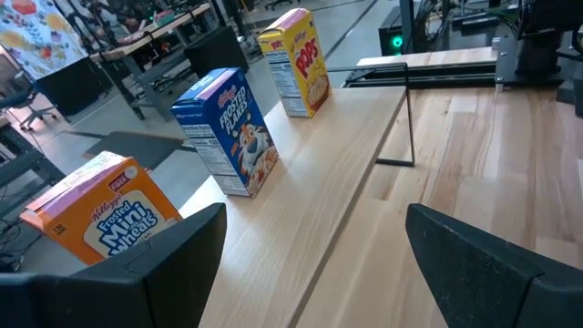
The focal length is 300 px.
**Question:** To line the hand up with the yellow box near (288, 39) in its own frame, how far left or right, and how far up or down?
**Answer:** left 1.7 cm / up 7.8 cm

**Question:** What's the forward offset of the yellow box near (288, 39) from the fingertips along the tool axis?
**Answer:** 28.9 cm

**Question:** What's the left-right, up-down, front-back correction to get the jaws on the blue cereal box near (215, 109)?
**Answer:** left 8.1 cm / up 1.2 cm / forward 17.1 cm

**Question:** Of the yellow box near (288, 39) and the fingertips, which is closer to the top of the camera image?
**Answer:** the yellow box near (288, 39)

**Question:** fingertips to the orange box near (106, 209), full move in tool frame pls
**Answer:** left 14.5 cm / down 4.5 cm / forward 9.0 cm

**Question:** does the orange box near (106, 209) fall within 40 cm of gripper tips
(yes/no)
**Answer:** yes

